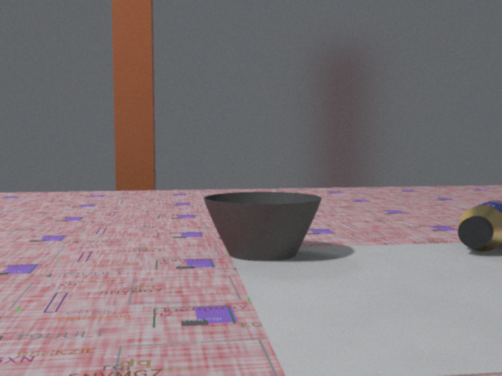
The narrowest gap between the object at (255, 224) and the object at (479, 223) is 13.4 cm.
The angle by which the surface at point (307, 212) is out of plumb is 22°.
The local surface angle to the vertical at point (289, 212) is 21°.
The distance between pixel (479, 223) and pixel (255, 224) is 21.4 cm.
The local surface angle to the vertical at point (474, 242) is 0°.
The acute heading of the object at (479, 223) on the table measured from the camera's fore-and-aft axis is 34°.
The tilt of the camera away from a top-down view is 85°.
